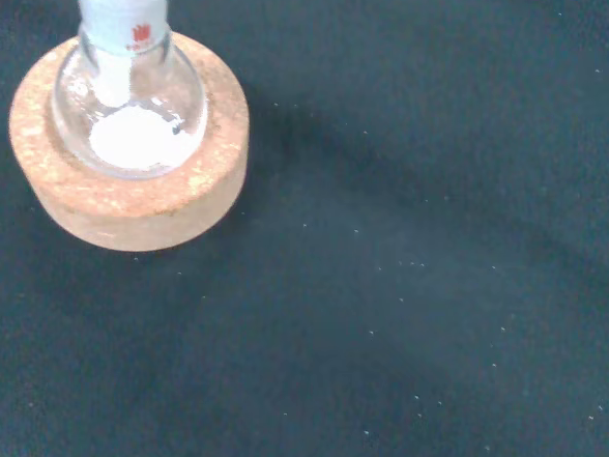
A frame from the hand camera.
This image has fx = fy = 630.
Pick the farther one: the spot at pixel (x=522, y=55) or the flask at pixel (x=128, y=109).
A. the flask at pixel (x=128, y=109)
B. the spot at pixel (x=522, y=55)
B.

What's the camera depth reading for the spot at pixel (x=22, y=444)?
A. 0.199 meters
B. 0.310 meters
A.

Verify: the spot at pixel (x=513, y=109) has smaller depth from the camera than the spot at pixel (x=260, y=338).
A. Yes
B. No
B.

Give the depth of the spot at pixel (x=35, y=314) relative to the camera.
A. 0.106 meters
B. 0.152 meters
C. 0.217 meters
C.

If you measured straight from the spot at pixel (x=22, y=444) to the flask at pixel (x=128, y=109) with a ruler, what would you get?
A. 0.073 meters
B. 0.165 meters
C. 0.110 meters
C.

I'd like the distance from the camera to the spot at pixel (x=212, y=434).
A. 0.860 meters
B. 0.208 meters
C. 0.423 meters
B.

